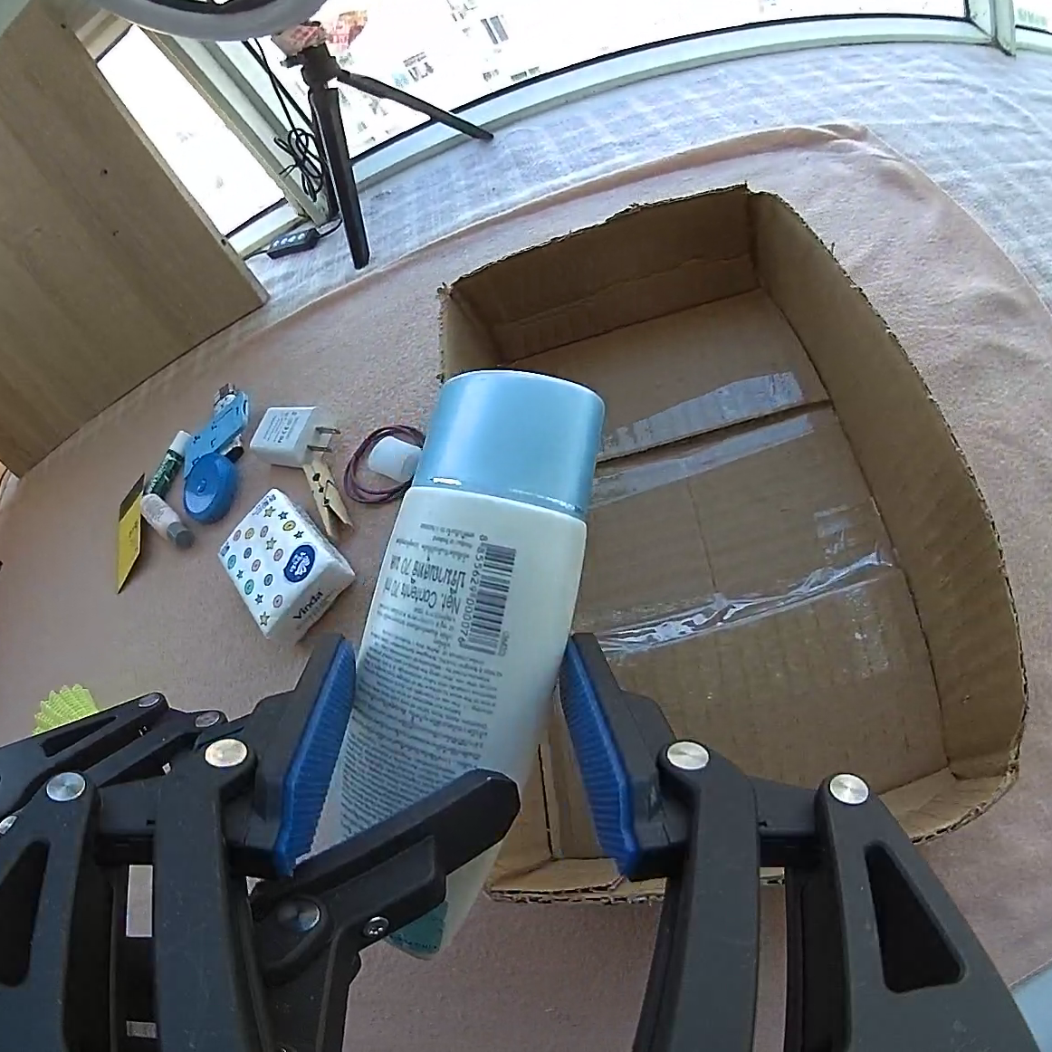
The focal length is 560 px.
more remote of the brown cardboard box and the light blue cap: The brown cardboard box
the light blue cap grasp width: 38 millimetres
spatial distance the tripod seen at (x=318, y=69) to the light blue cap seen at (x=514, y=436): 426 millimetres
